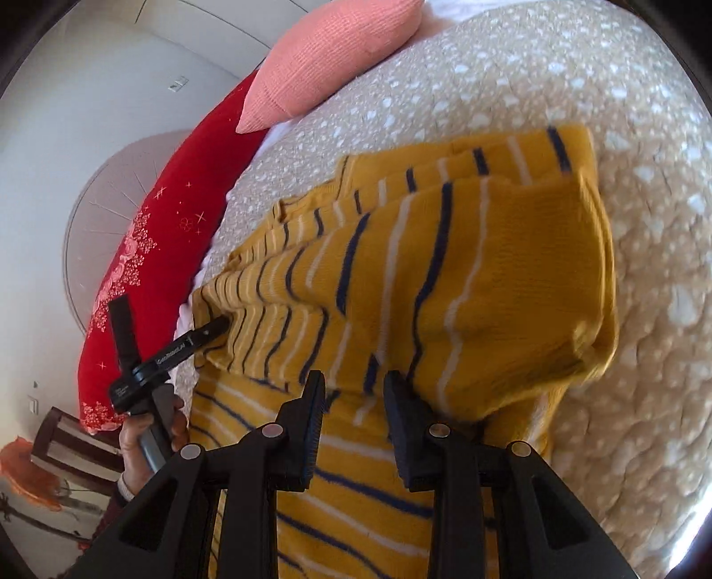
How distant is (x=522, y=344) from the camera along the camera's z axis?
7.0cm

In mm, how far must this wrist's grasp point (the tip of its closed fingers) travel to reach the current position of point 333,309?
38

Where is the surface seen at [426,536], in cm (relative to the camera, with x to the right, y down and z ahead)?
(3.1, 9.4, 8.1)

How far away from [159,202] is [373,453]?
64.7 centimetres

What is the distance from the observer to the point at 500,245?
80 mm

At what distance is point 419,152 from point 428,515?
0.194 m

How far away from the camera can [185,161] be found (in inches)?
19.99

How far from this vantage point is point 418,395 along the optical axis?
95mm

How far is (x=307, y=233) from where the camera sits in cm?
20.5

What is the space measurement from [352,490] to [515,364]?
0.096 m

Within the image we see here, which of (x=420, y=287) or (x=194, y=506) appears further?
(x=420, y=287)

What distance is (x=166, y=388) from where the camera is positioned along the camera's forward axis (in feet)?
0.800

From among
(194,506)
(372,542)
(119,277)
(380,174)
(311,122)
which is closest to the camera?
(194,506)

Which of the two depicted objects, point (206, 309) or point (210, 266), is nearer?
point (206, 309)

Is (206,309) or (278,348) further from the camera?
(206,309)

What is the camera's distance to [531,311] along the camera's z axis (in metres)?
0.070

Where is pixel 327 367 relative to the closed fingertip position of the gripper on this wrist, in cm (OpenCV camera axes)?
(-1.4, -0.5, 1.4)

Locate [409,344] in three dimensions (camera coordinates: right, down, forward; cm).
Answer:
(2.3, 1.4, 10.5)

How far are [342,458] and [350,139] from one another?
294 millimetres

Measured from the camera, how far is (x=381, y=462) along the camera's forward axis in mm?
109

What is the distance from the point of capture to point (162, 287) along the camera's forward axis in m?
0.492

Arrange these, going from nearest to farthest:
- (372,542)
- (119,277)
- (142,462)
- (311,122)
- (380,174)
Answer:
(372,542) < (380,174) < (142,462) < (311,122) < (119,277)

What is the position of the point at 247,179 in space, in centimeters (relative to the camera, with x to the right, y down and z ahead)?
(-21.0, -25.9, 48.3)

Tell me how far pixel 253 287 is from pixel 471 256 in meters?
0.145

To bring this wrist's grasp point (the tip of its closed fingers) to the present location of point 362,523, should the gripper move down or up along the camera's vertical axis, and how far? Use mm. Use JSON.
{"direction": "down", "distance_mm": 67}

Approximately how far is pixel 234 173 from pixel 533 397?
0.720 m

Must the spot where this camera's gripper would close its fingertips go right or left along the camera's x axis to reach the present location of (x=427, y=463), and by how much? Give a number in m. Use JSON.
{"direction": "right", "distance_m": 0.020}
